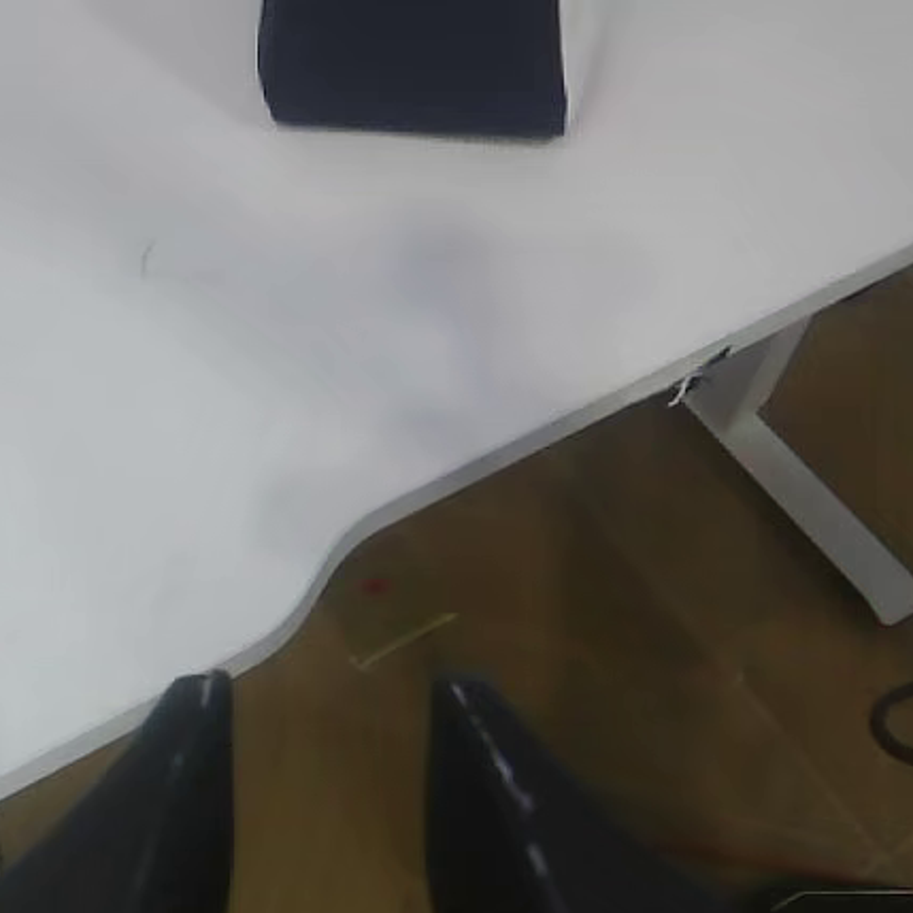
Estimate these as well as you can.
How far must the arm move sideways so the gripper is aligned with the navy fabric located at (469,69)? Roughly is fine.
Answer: 7 cm right
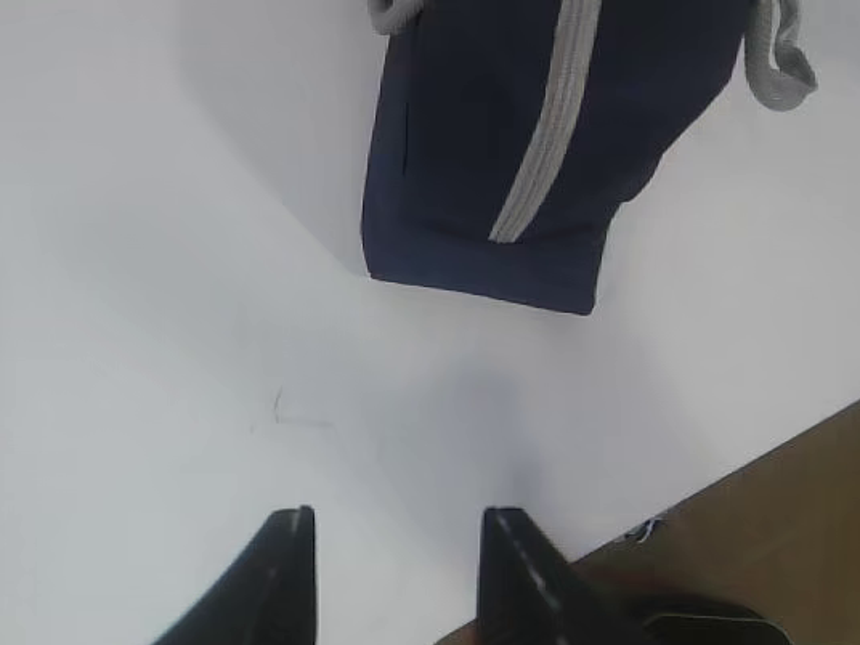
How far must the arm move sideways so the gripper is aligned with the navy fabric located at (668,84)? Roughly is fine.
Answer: 11 cm right
